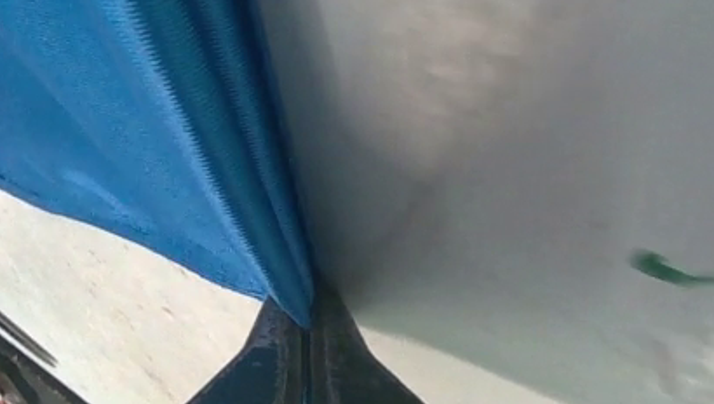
<question>Tell me how far into the scene the point at (443, 232) sits, measured from the camera. Report lengths in mm.</question>
<answer>Its depth is about 114 mm.</answer>
<question>What depth would a depth sensor at the camera report for the point at (497, 23)? Report lengths in mm.</question>
<answer>Somewhere near 84 mm.</answer>
<question>Check if the point at (441, 25) is closer to camera than the point at (249, 105).</question>
<answer>Yes</answer>
<question>Range to the point at (61, 258)? Report lengths in mm.</question>
<answer>It's about 261 mm away.</answer>
<question>Tell me how far into the scene the point at (589, 49) sits, measured from the camera. Report lengths in mm.</question>
<answer>79 mm, roughly.</answer>
<question>distance from camera to the point at (403, 40)? Report lengths in mm.</question>
<answer>Estimated at 94 mm.</answer>
